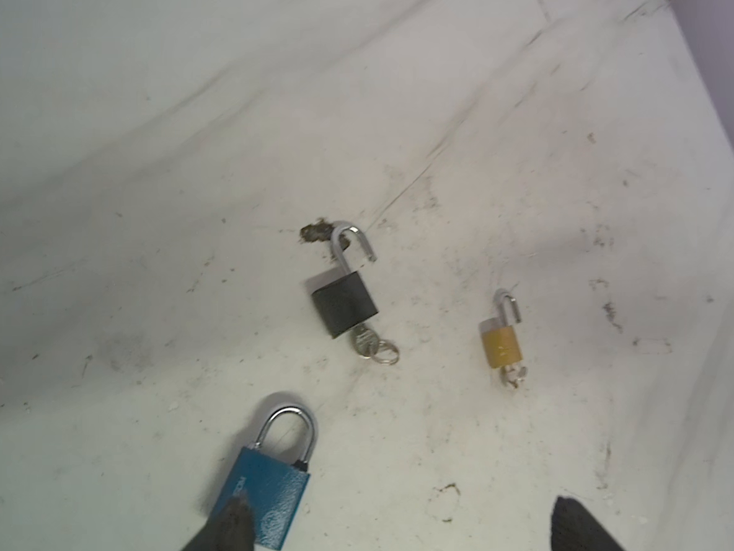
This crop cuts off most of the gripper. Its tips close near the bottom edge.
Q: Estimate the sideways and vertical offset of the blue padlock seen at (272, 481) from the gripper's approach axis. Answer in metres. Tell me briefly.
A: Move 0.065 m to the left and 0.084 m down.
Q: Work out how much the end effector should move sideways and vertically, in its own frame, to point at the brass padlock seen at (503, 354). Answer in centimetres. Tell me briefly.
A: Move 6.9 cm to the right and 8.3 cm down.
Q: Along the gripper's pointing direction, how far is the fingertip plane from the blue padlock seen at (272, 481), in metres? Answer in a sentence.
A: For the fingertips to be even with the blue padlock seen at (272, 481), the arm must advance 0.082 m.
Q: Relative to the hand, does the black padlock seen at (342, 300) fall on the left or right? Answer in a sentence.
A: Compared with the jaws, the black padlock seen at (342, 300) is off to the left.
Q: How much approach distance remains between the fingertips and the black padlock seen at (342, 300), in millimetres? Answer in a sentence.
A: To be level with the black padlock seen at (342, 300), the gripper must still advance 157 mm.
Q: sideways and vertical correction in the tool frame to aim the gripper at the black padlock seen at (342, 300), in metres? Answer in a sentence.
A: Move the gripper 0.036 m to the left and 0.031 m down.
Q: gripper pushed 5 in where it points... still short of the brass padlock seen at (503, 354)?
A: Yes.
